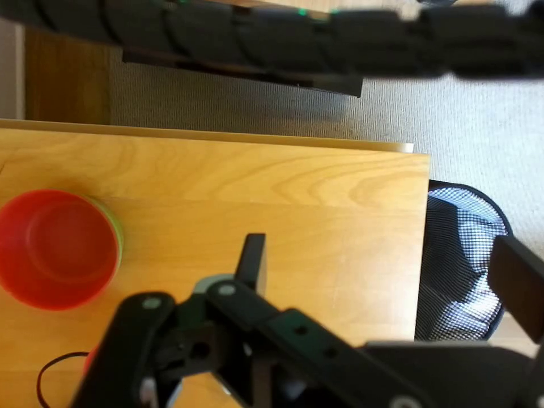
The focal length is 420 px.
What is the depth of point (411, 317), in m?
0.501
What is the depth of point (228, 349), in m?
0.116
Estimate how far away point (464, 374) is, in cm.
8.6
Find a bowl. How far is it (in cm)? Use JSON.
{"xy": [54, 250], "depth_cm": 44.3}
